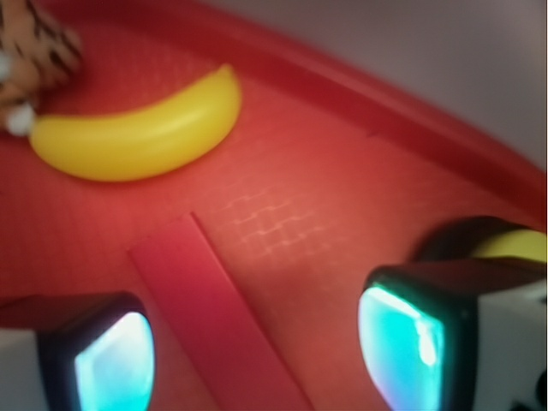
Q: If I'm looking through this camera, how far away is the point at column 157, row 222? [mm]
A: Somewhere near 121 mm.
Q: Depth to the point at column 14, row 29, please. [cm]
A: Roughly 9.9 cm.
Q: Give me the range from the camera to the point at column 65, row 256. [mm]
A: 114 mm, roughly.
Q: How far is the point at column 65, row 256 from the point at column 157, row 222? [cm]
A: It comes to 4.1 cm.
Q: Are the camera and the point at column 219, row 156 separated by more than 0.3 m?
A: no
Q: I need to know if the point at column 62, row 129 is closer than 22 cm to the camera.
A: yes
